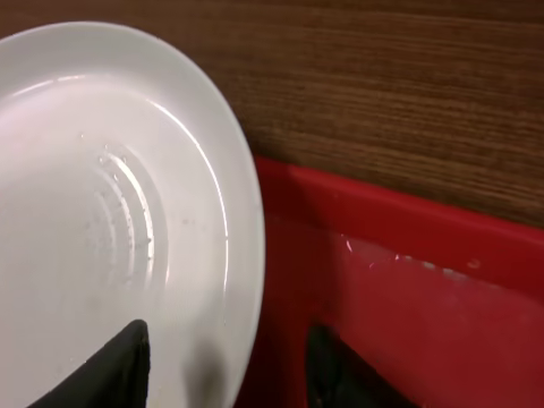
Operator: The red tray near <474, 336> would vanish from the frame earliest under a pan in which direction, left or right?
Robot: left
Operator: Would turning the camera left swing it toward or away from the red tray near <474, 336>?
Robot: away from
